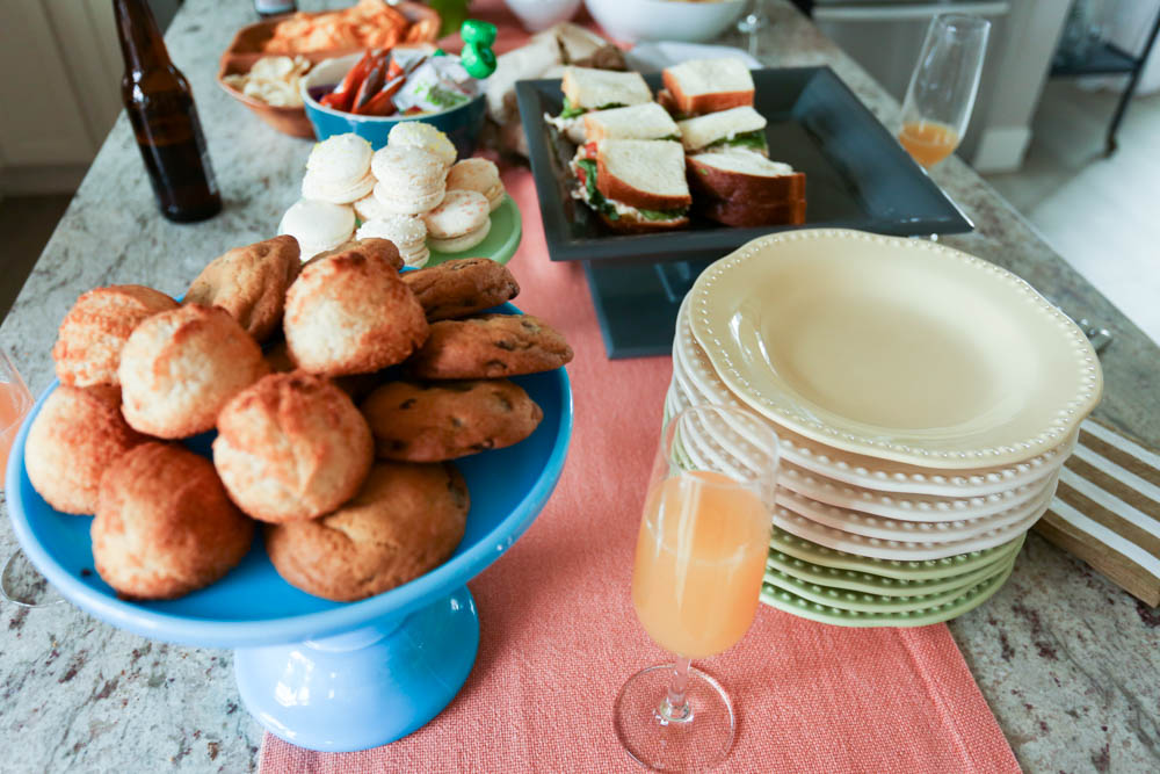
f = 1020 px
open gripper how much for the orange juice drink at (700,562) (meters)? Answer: 0.060 m.
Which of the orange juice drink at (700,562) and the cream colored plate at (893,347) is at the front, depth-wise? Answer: The orange juice drink.
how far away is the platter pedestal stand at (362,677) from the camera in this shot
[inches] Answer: 20.5 in.
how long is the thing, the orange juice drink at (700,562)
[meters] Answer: 0.087 m.
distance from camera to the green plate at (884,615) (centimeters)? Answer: 56.2 cm.
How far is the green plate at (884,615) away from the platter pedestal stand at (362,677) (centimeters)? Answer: 28.4 cm.
